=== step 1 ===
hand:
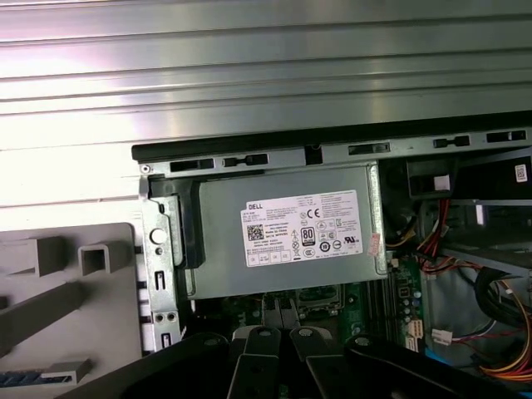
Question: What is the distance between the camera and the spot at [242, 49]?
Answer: 369 mm.

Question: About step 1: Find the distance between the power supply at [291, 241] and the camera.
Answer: 217 mm.

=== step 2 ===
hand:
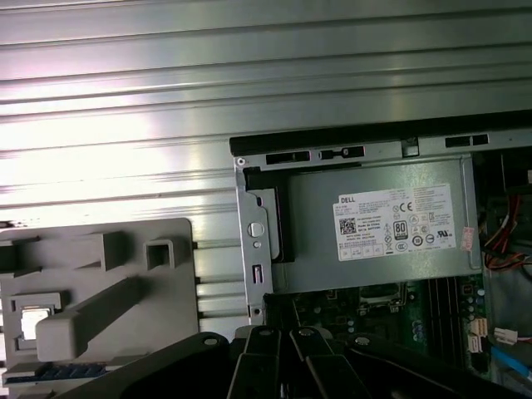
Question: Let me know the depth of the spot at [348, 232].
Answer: 213 mm.

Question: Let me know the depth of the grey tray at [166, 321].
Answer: 367 mm.

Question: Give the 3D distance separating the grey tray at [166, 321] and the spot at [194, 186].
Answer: 154 mm.

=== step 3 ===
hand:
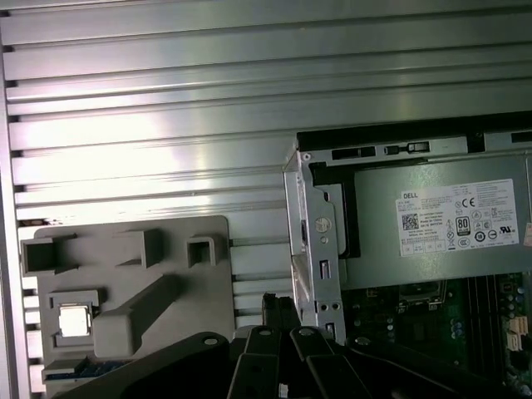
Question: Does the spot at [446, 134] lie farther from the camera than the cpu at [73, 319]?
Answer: No.

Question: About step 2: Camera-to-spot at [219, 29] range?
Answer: 367 mm.

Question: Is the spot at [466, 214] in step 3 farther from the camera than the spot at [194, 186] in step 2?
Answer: No.

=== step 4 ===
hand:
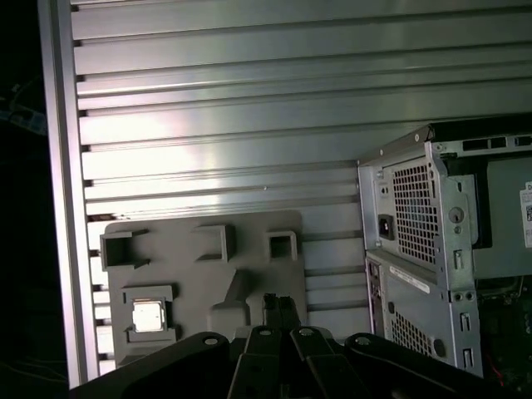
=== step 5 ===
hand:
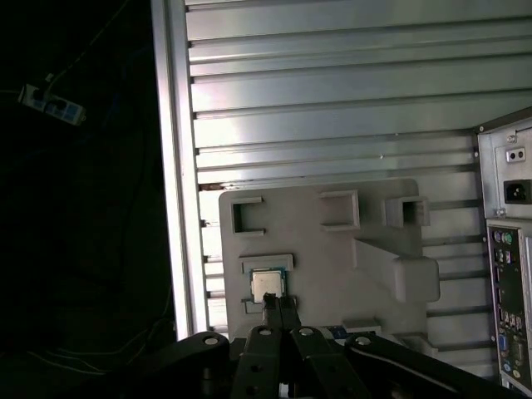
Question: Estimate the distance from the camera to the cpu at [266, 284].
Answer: 345 mm.

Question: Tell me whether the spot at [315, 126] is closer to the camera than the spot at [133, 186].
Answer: Yes.

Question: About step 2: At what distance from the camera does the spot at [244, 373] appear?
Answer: 87 mm.

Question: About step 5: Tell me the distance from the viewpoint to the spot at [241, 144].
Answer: 366 mm.

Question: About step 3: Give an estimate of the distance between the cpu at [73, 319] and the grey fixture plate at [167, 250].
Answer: 124 mm.

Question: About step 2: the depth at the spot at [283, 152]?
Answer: 203 mm.

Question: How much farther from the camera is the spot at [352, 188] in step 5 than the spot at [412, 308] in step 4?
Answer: 110 mm.

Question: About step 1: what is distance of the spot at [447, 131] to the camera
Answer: 210 mm.

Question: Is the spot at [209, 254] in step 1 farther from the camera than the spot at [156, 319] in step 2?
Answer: No.

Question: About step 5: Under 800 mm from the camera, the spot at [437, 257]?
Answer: Yes.

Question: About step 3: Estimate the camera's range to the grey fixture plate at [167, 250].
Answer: 367 mm.

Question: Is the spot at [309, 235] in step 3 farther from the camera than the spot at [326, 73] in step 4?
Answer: No.

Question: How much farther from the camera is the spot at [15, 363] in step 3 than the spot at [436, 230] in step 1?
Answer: 53 mm.

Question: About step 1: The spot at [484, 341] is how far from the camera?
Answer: 379 mm.

